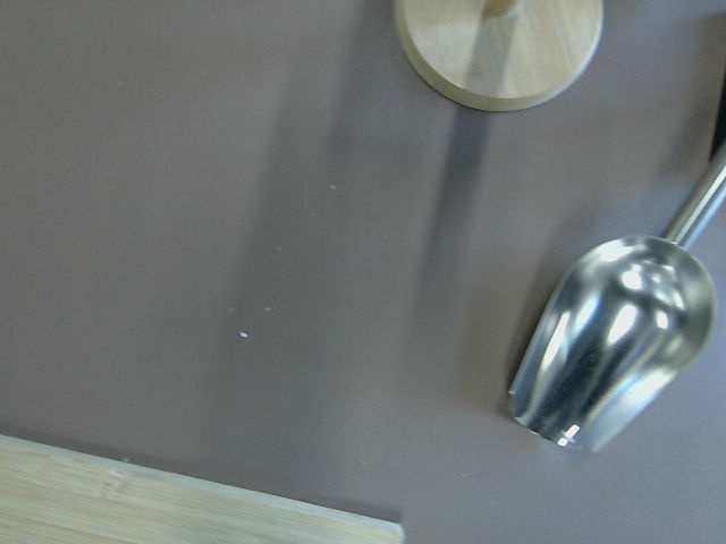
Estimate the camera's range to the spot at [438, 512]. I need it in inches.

It's about 13.7in away.

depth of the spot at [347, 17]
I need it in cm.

Close to 38.3cm.

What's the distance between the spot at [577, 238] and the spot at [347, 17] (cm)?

Somewhere around 23.1cm.

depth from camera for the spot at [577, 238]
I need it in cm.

I'd say 37.0cm.

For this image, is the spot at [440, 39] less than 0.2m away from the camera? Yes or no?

no

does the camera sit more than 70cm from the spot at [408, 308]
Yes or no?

no

